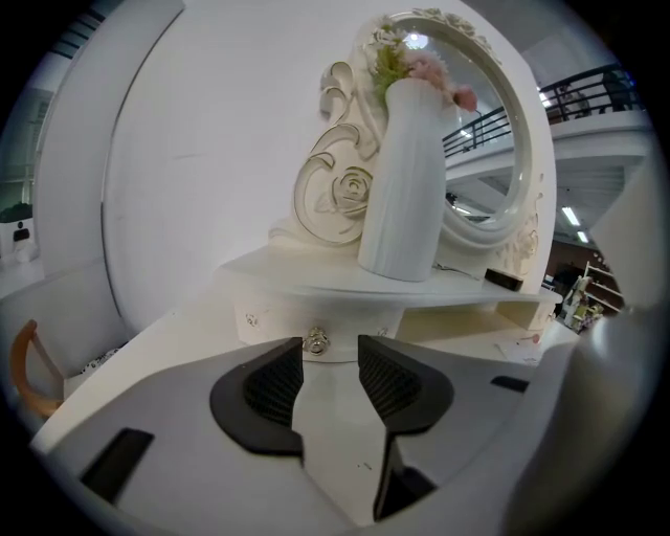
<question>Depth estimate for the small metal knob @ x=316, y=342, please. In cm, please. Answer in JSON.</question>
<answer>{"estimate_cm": 13.1}</answer>
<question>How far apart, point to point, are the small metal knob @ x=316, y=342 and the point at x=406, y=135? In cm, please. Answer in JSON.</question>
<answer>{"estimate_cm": 22.2}</answer>
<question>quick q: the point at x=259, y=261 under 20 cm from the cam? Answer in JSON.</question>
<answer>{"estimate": true}</answer>
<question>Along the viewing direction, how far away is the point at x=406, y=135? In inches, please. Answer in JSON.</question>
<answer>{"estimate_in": 5.0}</answer>
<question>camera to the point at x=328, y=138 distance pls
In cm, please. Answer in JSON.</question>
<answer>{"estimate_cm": 19.1}</answer>
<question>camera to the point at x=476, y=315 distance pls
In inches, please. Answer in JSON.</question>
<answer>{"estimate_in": 10.7}</answer>
